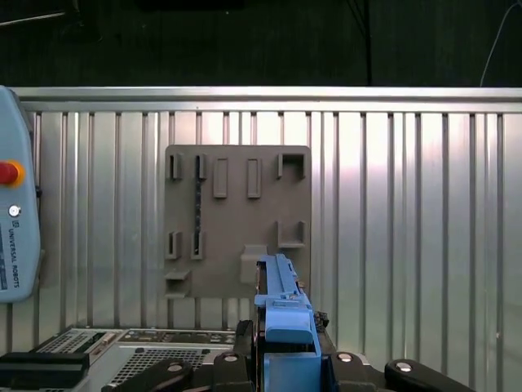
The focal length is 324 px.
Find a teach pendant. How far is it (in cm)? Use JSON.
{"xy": [17, 204], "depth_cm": 42.7}
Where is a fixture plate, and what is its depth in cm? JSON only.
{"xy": [236, 221], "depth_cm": 45.5}
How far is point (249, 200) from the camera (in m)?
0.454
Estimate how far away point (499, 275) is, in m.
0.461
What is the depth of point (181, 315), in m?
0.464
